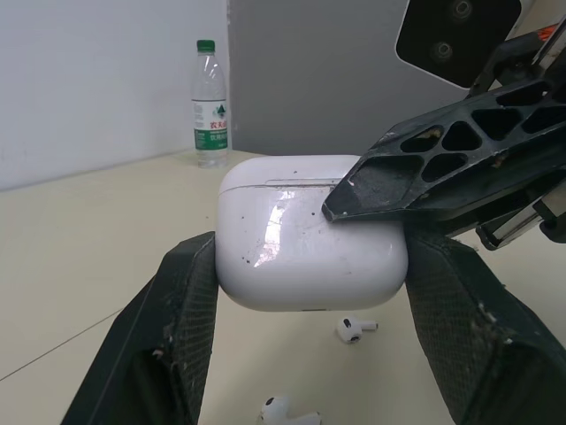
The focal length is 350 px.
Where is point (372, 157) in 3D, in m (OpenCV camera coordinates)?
(0.023, -0.015, 0.092)

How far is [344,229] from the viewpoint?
0.291 ft

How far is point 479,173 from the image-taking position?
8.2cm

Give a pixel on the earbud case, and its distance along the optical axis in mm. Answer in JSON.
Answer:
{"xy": [292, 239], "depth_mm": 88}

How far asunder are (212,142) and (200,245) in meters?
0.601

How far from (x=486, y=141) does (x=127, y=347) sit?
8.7cm

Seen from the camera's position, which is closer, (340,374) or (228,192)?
(228,192)

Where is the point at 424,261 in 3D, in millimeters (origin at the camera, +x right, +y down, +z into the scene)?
(33, 11, 81)

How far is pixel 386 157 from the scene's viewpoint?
0.301 ft

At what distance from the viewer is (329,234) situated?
0.088 meters

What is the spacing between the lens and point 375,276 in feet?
0.280

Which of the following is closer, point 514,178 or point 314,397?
point 514,178

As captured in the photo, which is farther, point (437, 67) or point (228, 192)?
point (437, 67)

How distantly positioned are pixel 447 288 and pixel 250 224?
0.157ft

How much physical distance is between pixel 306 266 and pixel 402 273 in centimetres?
2.5

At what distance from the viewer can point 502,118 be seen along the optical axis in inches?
3.44

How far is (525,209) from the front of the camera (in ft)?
0.342

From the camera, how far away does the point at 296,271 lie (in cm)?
8.5
